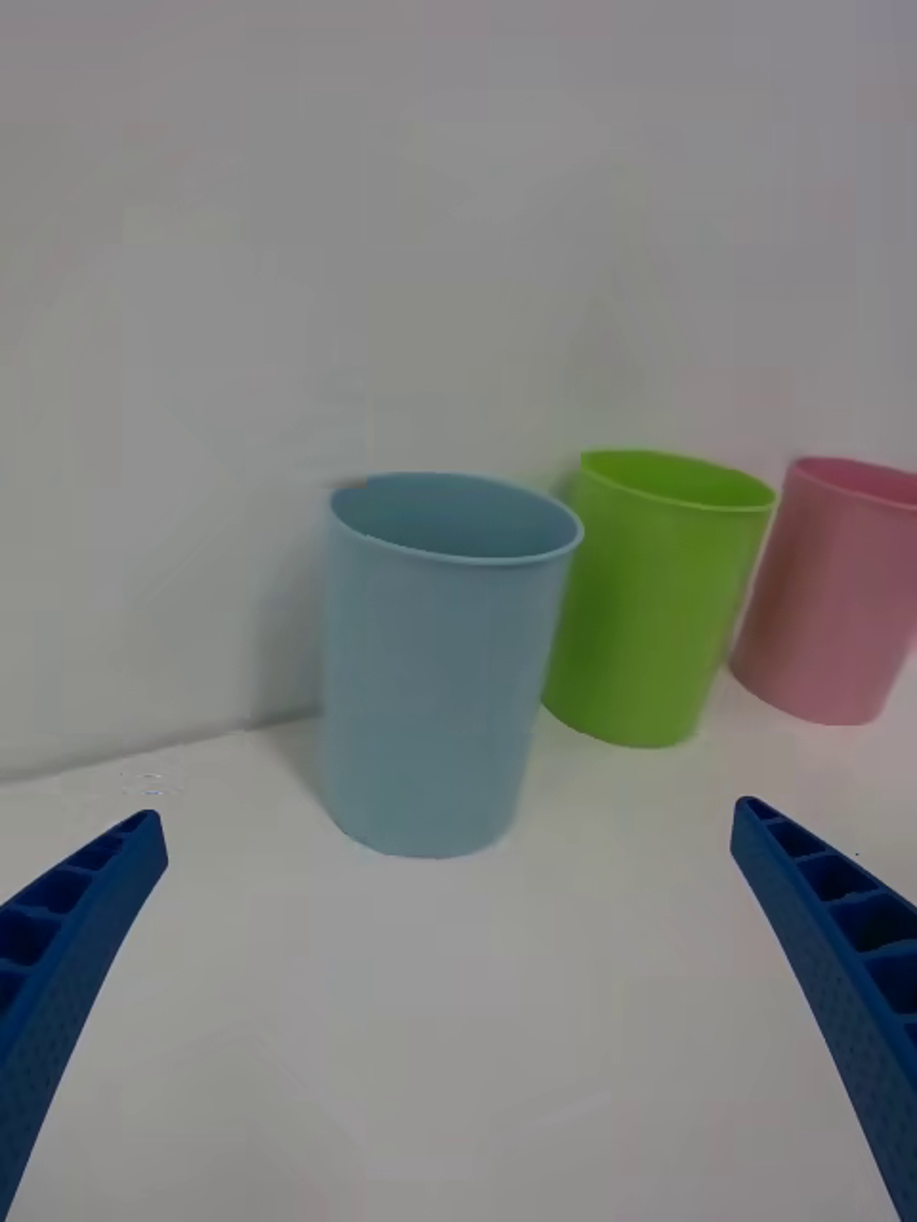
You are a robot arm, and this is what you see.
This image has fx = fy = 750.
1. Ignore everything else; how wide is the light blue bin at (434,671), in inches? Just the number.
5.8
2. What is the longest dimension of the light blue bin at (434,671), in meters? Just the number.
0.269
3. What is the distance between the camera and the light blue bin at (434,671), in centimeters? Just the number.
43.7
